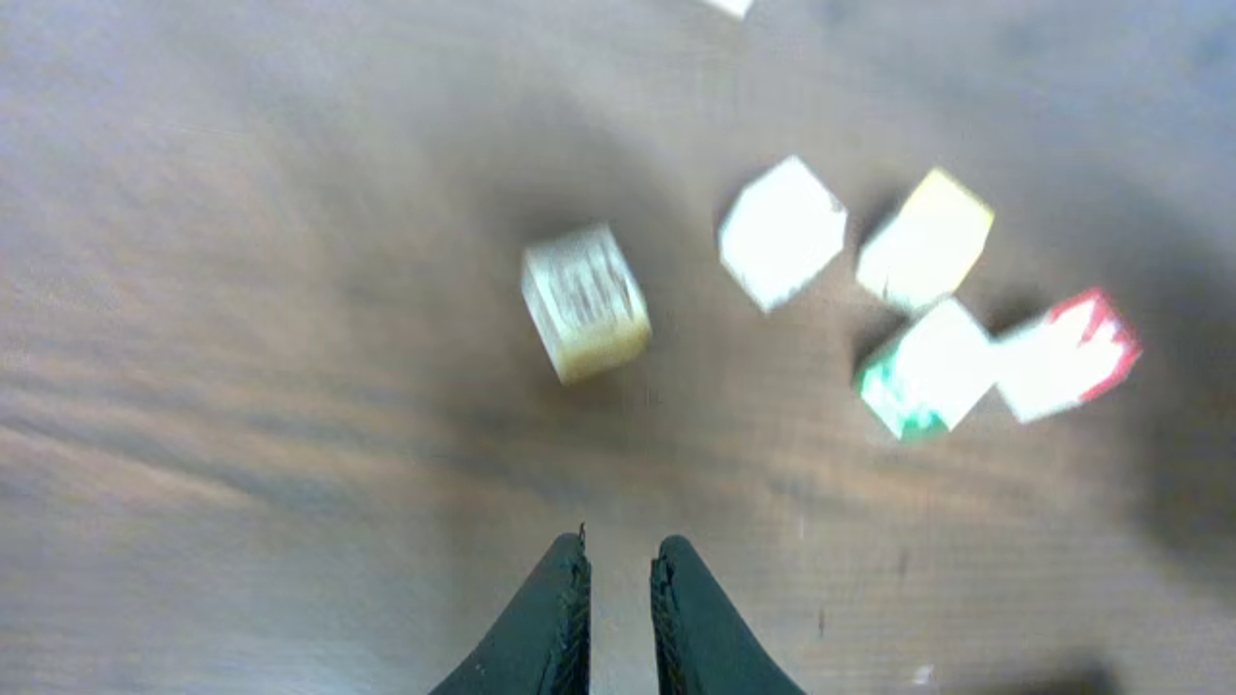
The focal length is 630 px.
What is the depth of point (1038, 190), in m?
0.30
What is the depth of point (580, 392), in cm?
21.9
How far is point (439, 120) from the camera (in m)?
0.25
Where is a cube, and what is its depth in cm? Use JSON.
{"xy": [783, 228], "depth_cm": 22.4}
